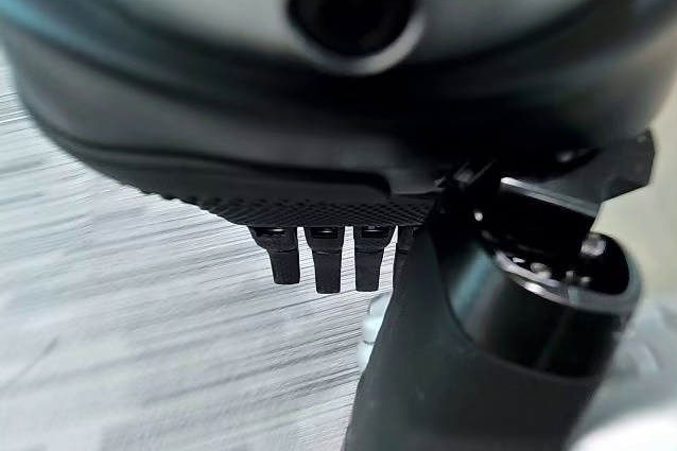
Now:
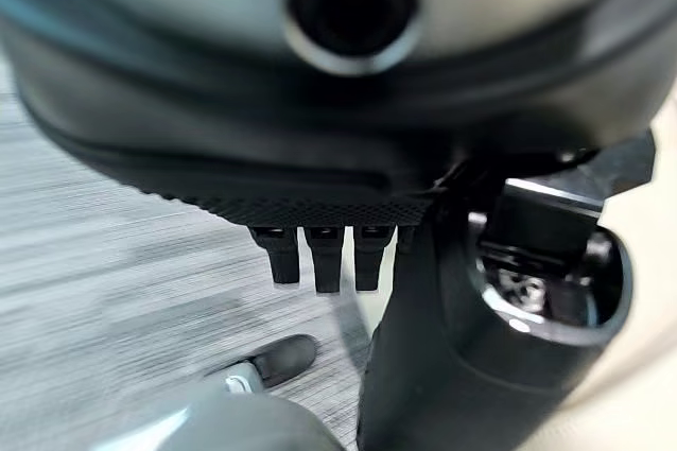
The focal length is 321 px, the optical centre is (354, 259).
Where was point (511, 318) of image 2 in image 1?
moved
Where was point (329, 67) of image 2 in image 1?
moved
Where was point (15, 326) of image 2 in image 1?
hidden
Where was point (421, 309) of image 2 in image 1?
on the gripper
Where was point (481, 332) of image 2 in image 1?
on the gripper
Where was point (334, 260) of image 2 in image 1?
on the gripper
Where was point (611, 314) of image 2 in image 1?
on the gripper
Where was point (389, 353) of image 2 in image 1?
on the gripper
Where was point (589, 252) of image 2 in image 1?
on the gripper
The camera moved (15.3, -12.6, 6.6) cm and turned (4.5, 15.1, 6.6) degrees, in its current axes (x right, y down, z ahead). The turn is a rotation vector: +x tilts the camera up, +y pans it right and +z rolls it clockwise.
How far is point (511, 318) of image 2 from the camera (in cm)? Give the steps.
In image 1: it moved, so can't triangulate
Estimated depth ≈ 5.0 cm
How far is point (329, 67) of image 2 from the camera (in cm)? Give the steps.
In image 1: it moved, so can't triangulate
Estimated depth ≈ 4.4 cm
